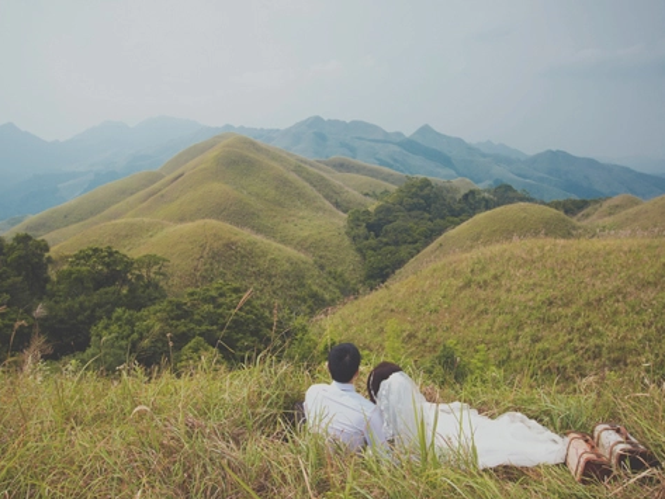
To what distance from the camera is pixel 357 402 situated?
3576 millimetres

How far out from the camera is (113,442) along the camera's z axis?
2.74 meters

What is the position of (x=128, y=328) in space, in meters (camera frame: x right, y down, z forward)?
(-7.62, 2.96, 14.24)

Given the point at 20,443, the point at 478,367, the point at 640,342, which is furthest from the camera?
the point at 640,342

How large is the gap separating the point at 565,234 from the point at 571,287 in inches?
861

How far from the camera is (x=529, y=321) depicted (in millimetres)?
12542

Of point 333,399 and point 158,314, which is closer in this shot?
point 333,399

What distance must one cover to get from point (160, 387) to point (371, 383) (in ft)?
6.95

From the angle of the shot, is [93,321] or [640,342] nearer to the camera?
[640,342]

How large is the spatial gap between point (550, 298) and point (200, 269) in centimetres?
2604

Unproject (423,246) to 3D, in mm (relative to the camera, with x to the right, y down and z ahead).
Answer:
(10627, -235, 45929)

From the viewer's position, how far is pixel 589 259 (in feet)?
48.3

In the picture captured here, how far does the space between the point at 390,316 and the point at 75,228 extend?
66.7m

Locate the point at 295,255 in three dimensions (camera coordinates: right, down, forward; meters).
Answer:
(-3.80, 0.65, 39.57)

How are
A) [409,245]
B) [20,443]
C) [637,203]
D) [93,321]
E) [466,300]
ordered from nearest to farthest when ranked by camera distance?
[20,443] < [466,300] < [93,321] < [409,245] < [637,203]

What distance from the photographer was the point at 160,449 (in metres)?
2.65

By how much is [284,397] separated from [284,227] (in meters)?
48.9

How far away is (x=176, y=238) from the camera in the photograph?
1462 inches

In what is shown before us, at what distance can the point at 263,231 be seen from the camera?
5042 cm

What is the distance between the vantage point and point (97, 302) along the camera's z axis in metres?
18.3

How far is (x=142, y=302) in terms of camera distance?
2002 cm

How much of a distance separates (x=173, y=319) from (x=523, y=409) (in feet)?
43.7

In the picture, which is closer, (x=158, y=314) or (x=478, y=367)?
(x=478, y=367)
